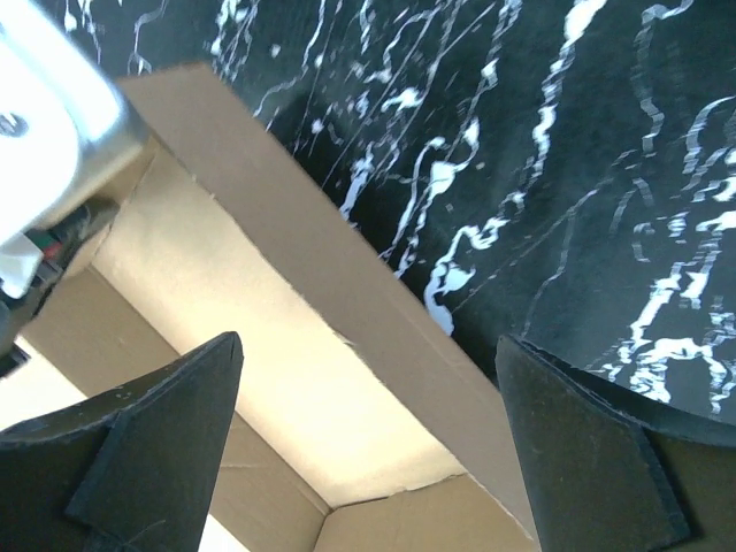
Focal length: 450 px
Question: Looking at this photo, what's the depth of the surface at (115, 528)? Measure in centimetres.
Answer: 7.5 centimetres

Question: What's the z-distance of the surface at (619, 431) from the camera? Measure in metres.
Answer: 0.073 metres

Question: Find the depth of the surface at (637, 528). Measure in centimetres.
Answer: 7.0 centimetres

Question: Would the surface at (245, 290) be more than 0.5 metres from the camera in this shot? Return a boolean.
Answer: false

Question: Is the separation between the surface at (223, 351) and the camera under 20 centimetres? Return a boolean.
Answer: true

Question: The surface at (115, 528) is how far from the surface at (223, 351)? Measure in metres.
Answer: 0.058 metres

